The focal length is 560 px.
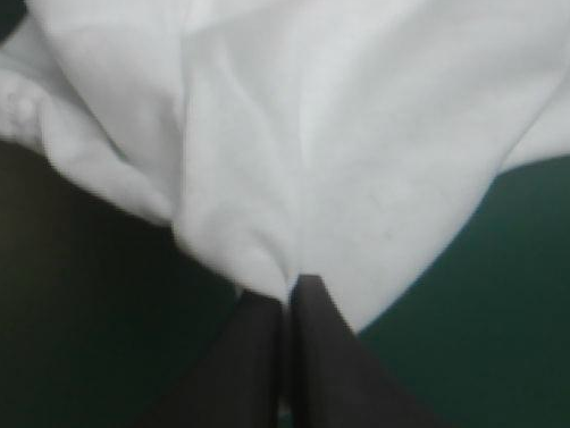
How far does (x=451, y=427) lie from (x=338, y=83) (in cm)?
11.9

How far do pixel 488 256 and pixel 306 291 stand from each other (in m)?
0.12

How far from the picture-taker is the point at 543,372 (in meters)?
0.21

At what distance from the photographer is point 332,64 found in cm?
16.9

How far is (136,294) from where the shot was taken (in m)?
0.19

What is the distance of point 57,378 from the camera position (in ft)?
0.64

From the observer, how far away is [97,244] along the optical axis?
18.6 centimetres

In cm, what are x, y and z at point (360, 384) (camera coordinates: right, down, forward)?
(1.0, 2.3, 7.9)

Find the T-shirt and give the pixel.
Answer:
(300, 127)

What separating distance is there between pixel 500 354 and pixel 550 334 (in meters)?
0.02

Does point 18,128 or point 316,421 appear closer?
point 316,421

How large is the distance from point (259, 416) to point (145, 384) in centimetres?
13.9

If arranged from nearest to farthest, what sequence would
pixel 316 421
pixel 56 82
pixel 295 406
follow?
pixel 316 421 → pixel 295 406 → pixel 56 82

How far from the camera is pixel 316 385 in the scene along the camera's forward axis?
3.11 inches

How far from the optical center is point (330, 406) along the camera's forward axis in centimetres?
7.3

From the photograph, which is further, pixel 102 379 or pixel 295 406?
pixel 102 379

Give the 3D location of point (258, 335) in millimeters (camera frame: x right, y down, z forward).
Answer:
(-4, 19, 92)

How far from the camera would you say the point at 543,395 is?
0.22 meters
